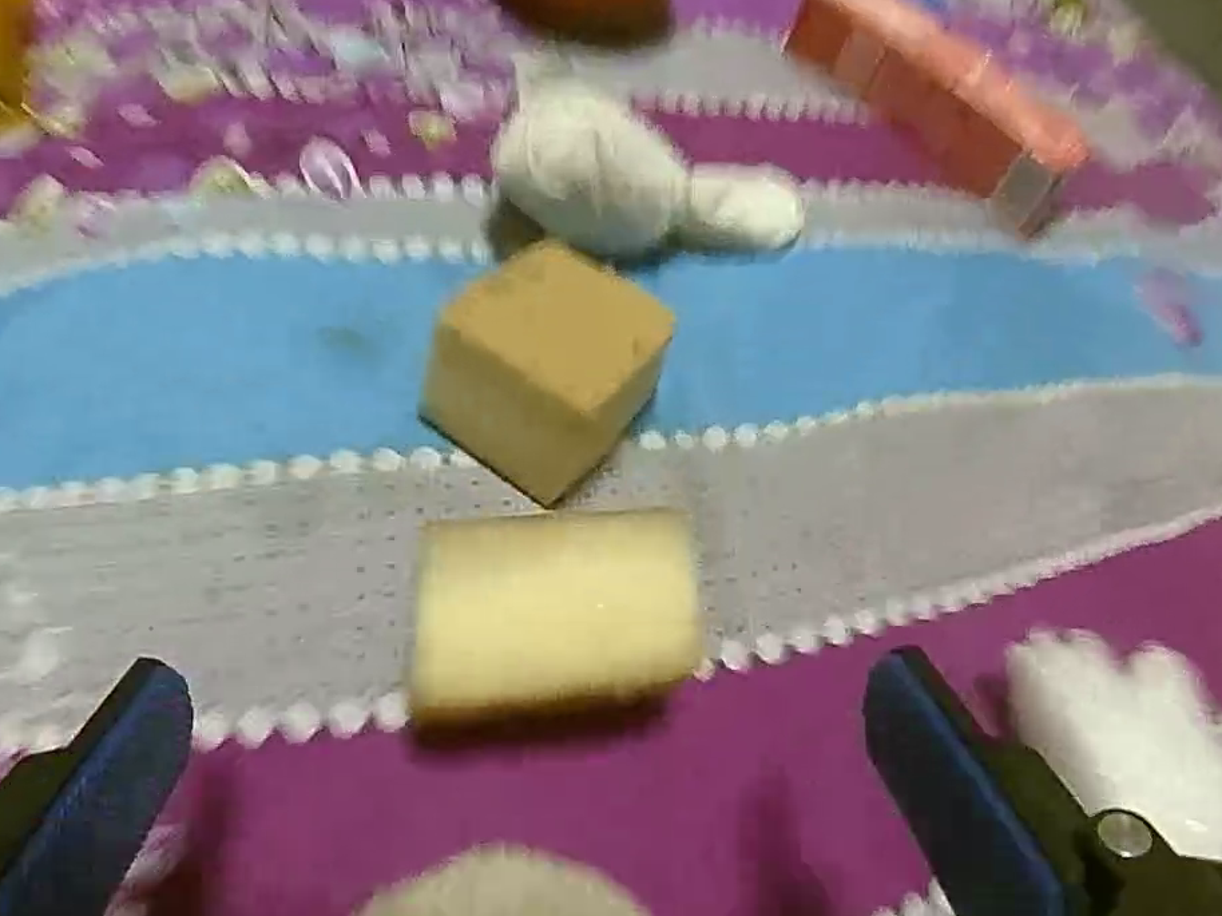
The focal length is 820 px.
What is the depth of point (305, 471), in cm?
16.2
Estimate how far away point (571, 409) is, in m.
0.151
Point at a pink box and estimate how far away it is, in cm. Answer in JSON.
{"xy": [935, 92], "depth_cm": 27.1}
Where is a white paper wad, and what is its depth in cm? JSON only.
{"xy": [618, 187], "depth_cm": 19.4}
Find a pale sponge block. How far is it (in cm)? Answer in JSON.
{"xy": [547, 613], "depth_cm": 12.8}
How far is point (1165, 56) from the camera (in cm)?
41.7
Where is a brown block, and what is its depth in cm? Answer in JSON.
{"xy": [542, 365], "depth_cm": 15.4}
